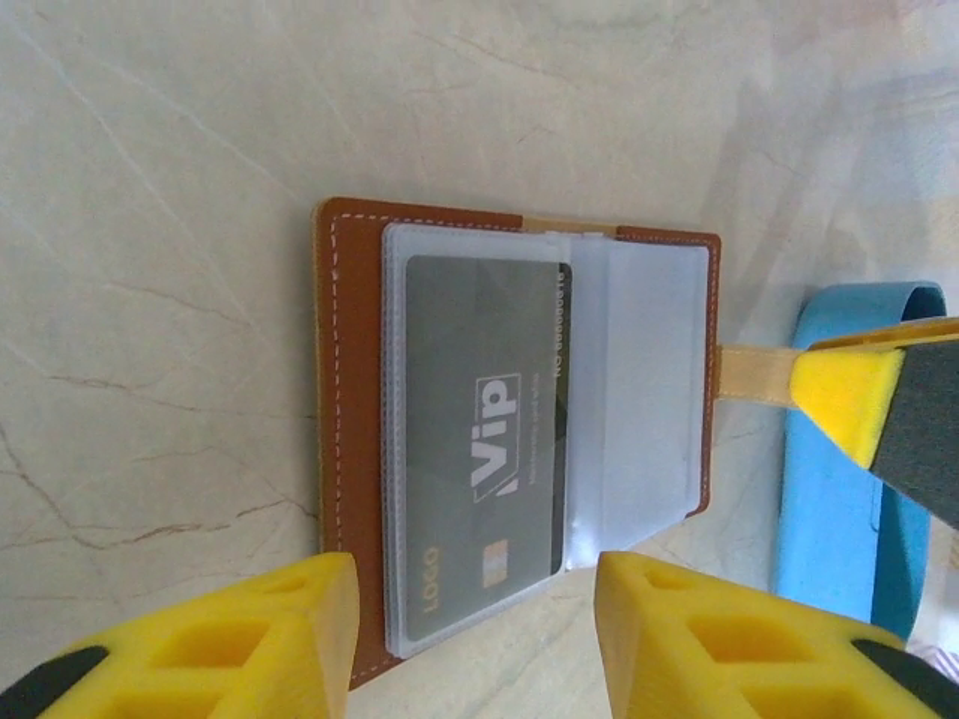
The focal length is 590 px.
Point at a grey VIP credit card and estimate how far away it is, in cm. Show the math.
Position in the image: (487, 321)
Endpoints: (482, 608), (488, 259)
Size in pixels = sqrt((488 - 482)^2 + (608 - 259)^2) = 349 px
Real size: about 8.5 cm
Depth = focal length * real size / size in pixels = 590 * 8.5 / 349 = 14.4 cm
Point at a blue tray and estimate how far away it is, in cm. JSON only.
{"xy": [854, 538], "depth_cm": 25.5}
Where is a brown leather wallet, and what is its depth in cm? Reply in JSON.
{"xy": [348, 225], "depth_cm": 11.3}
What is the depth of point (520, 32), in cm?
15.0
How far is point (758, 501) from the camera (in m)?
0.273
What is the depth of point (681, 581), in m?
0.079
